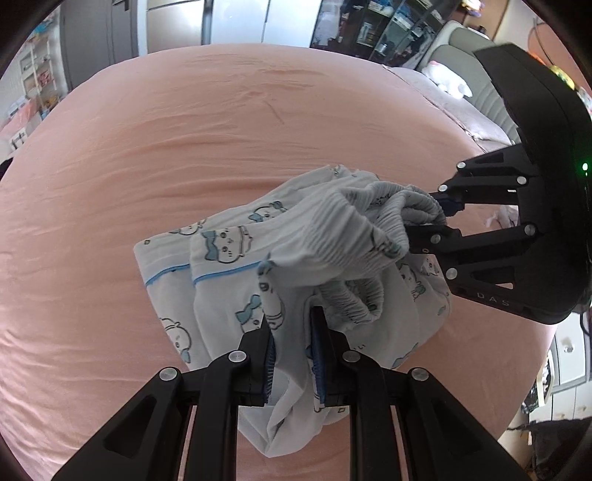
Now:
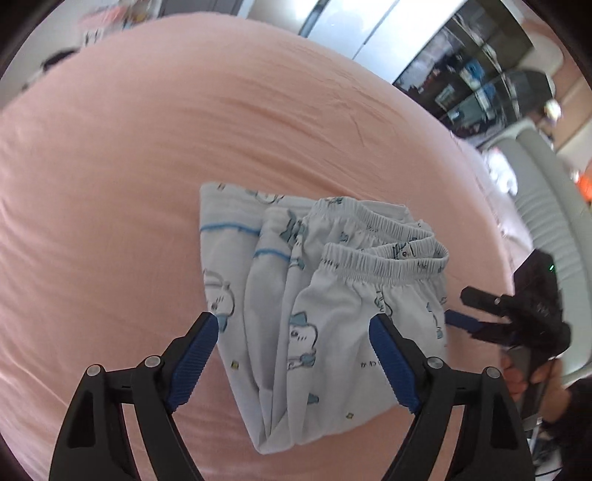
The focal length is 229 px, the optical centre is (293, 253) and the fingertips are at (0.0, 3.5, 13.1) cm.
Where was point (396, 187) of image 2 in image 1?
[326, 148]
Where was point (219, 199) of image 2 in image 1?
[149, 252]
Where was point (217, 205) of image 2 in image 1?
[149, 259]
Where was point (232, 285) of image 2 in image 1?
[182, 321]
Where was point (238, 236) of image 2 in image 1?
[174, 277]
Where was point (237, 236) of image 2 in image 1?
[172, 277]
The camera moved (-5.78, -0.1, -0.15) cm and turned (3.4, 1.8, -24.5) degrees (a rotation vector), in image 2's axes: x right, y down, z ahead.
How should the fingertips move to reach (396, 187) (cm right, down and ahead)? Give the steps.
Same point in image 1: (326, 148)
Lens distortion: too large to triangulate
Estimated depth ≈ 30.3 cm
Right of the camera ≈ 15.2 cm
Down from the camera ≈ -9.9 cm
Offset = (right, down, depth) - fingertips = (15.2, -9.9, 30.3) - (0.0, 3.5, 13.1) = (15.2, -13.4, 17.2) cm
Between the fingers? no
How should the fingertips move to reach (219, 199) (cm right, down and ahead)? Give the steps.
Same point in image 1: (149, 252)
Lens distortion: too large to triangulate
Estimated depth ≈ 16.2 cm
Right of the camera ≈ -5.6 cm
Down from the camera ≈ -4.1 cm
Offset = (right, down, depth) - fingertips = (-5.6, -4.1, 16.2) - (0.0, 3.5, 13.1) = (-5.6, -7.6, 3.1) cm
Between the fingers? no
